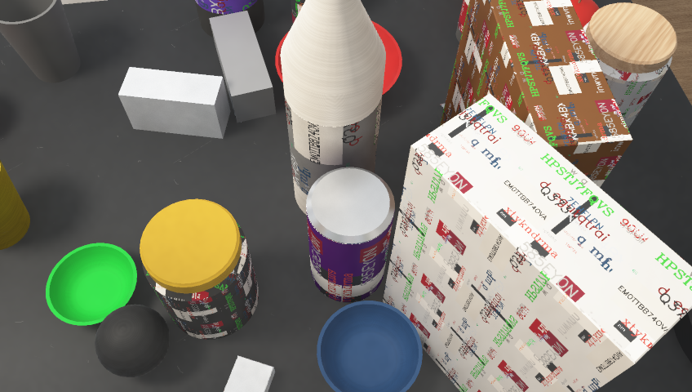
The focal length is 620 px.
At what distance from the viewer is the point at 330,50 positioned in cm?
40.5

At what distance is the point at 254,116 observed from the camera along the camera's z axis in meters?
0.64

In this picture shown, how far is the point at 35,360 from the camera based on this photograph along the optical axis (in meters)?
0.51

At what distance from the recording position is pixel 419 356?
492 millimetres

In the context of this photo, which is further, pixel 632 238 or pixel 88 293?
pixel 88 293

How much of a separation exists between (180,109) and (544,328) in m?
0.41

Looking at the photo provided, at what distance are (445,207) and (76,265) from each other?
357mm

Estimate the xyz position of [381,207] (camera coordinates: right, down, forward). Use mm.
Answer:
(26, 9, 452)

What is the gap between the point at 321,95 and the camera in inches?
16.79

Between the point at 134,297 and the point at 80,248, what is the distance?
2.51 inches

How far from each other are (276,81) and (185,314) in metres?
0.30

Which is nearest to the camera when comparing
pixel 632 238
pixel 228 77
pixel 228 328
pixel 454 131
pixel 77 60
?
pixel 632 238

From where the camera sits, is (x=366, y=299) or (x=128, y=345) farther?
(x=366, y=299)

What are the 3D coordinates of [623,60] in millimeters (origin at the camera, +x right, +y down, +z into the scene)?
(241, -118, 537)

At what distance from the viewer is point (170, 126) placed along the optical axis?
0.62 m

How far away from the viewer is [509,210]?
12.69 inches

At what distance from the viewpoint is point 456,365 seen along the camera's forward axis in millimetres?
477
